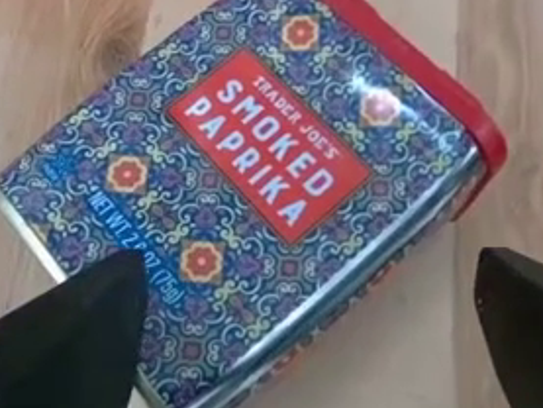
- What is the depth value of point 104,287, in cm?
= 8.8
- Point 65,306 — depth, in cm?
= 8.1
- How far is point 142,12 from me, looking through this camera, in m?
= 0.167
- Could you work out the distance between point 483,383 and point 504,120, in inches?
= 2.5
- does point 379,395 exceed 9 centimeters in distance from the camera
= yes
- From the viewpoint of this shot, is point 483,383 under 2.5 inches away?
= no
